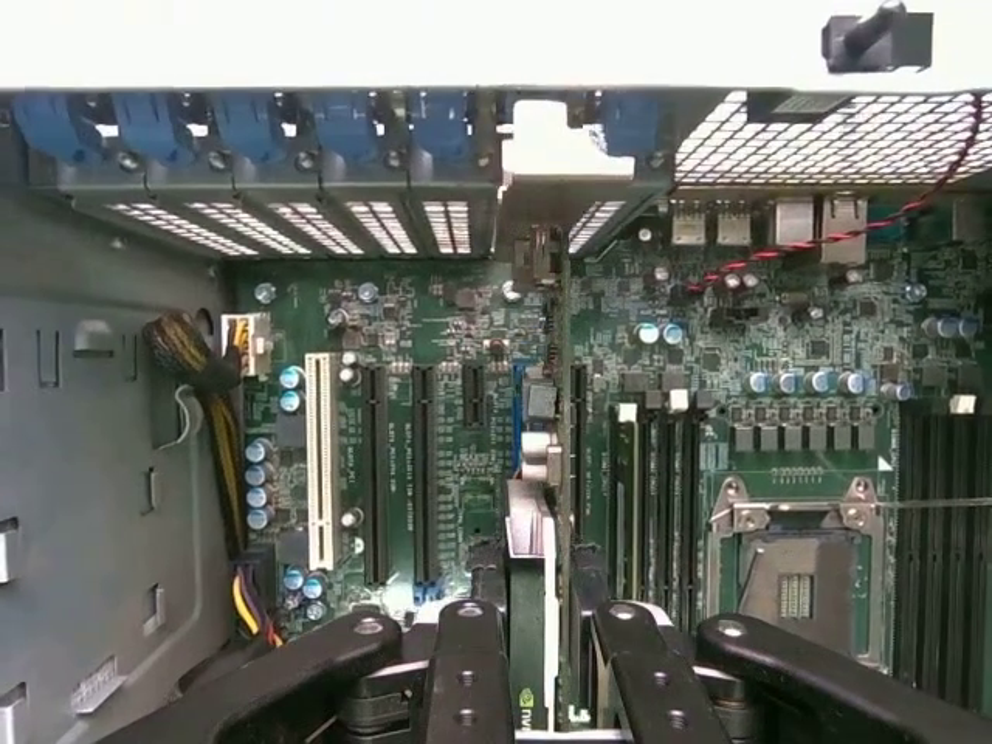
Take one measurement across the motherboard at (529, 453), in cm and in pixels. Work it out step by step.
Physical size ≈ 30.6 cm
Opposite edges: (245, 453), (980, 453)
Size in the image = 980 - 245 = 735 px
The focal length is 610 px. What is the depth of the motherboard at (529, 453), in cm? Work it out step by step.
Distance = focal length · physical size / size in the image = 610 · 30.6 / 735 = 25.4 cm
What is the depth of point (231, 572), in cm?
25.4
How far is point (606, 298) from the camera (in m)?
0.252
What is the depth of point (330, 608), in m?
0.254
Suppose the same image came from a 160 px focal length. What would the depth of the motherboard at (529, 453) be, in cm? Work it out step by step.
Distance = focal length · physical size / size in the image = 160 · 30.6 / 735 = 6.7 cm
